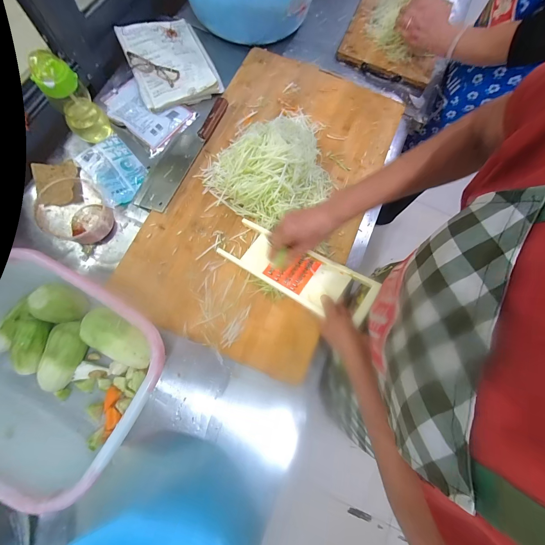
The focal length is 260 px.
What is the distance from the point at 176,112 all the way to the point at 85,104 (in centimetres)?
20.1

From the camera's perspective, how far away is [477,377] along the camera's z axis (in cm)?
16.1

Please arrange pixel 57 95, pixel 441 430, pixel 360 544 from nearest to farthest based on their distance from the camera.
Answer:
pixel 441 430
pixel 57 95
pixel 360 544

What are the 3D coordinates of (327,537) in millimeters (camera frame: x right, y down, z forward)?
(296, 1428, 1411)

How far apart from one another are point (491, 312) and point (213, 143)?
666mm

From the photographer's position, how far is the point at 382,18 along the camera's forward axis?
772mm

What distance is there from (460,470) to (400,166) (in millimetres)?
349

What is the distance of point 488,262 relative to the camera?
0.598 ft

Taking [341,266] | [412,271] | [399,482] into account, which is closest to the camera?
[412,271]

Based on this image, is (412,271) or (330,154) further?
(330,154)

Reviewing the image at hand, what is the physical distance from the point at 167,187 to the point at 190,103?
0.262m

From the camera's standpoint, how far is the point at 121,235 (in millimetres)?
620

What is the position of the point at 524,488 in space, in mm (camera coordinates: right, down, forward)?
(129, 110, 134)

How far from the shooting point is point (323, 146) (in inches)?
25.95

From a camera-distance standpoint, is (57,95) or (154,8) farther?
(154,8)

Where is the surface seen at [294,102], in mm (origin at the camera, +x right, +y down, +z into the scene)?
(58, -447, 688)

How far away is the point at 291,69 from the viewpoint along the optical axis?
717 mm

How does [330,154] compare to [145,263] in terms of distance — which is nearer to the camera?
[145,263]

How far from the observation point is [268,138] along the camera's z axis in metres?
0.555

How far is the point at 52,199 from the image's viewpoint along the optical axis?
0.613 m

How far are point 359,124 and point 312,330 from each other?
1.784 ft

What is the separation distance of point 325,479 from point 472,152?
5.004 feet

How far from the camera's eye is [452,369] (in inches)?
6.91
